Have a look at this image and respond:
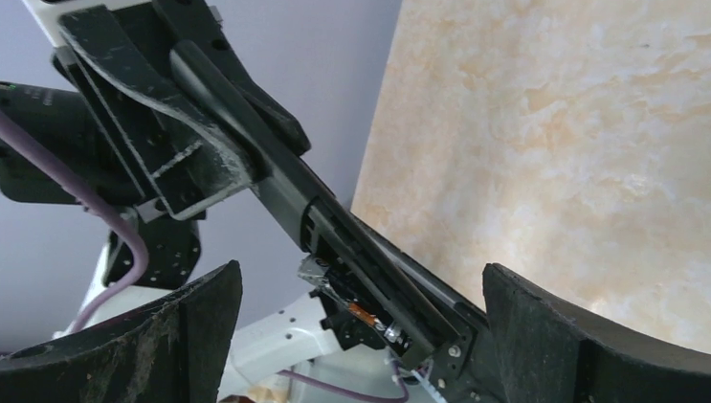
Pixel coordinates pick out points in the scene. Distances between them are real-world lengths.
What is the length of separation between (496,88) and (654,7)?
0.563 feet

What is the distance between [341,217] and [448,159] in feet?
1.443

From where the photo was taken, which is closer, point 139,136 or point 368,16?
point 139,136

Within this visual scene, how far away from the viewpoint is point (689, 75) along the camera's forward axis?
316mm

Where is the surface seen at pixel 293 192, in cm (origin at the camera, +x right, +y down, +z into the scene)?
(-2.1, -0.3, 13.9)

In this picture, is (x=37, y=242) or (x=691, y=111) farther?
(x=37, y=242)

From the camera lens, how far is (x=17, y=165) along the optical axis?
248 mm

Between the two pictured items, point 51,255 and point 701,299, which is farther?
point 51,255

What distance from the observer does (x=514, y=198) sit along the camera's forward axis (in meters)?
0.450

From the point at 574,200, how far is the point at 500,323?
1.027 ft

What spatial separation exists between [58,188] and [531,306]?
289mm

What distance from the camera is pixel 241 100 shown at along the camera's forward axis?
0.508ft

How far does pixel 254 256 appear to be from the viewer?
764mm

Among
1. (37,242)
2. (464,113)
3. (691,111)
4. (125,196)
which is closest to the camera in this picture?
(125,196)

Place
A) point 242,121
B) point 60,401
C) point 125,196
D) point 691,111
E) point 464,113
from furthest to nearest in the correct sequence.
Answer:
point 464,113 > point 691,111 > point 125,196 > point 242,121 > point 60,401

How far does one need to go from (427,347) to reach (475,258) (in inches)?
15.44

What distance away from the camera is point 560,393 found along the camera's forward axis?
85 mm

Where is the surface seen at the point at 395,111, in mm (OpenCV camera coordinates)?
(65, -144, 667)

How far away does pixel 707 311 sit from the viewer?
288mm

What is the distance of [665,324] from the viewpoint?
31.0 centimetres

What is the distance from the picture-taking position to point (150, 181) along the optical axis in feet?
0.669

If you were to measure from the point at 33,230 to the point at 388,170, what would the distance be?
20.42 inches

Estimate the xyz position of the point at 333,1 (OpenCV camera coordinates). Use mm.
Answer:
(-35, -329, 690)
